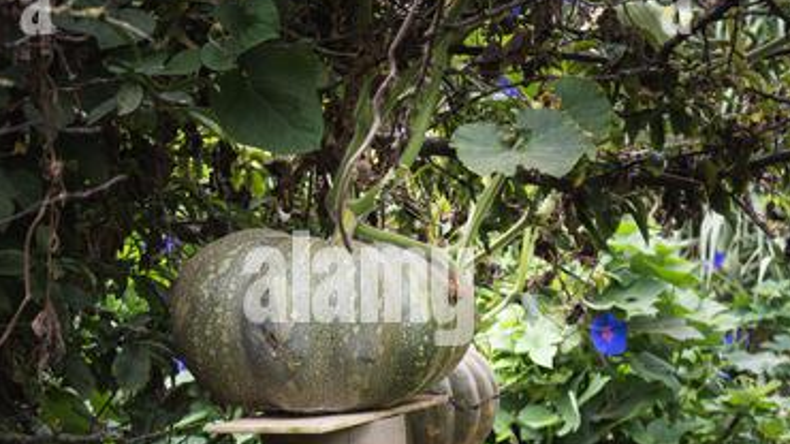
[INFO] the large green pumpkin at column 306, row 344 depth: 2.3 m
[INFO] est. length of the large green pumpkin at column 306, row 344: 0.3 m
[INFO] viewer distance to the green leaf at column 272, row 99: 2.3 m
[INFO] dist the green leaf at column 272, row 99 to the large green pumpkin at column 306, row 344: 0.3 m
